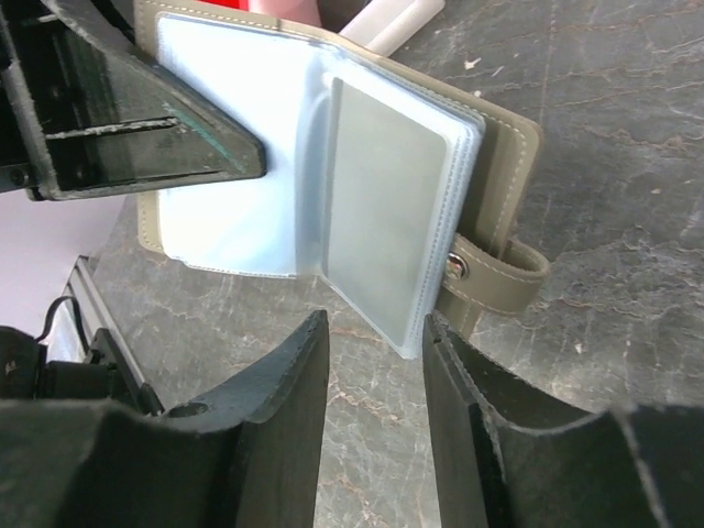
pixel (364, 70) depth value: 15 centimetres
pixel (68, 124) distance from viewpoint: 19 centimetres
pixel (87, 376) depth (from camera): 49 centimetres
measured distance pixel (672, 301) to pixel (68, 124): 25 centimetres
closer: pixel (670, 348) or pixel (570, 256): pixel (670, 348)
